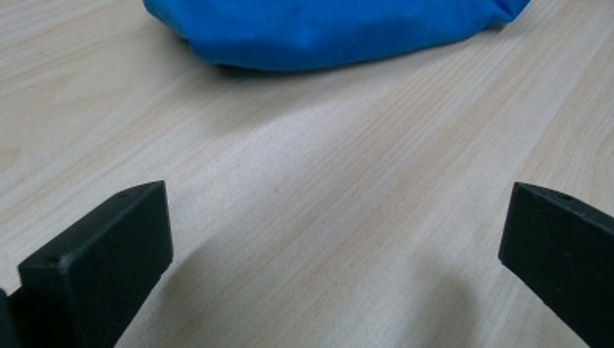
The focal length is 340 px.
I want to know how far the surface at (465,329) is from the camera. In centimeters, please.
Somewhere near 9.8 centimeters.
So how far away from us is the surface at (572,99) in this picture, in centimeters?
About 15.1 centimeters.
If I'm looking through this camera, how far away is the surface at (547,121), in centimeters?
Estimated at 14.3 centimeters.
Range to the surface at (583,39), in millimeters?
The surface at (583,39) sits about 174 millimeters away.
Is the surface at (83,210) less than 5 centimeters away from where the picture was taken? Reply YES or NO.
NO
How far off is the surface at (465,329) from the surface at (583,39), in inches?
About 6.6 inches, straight-line.
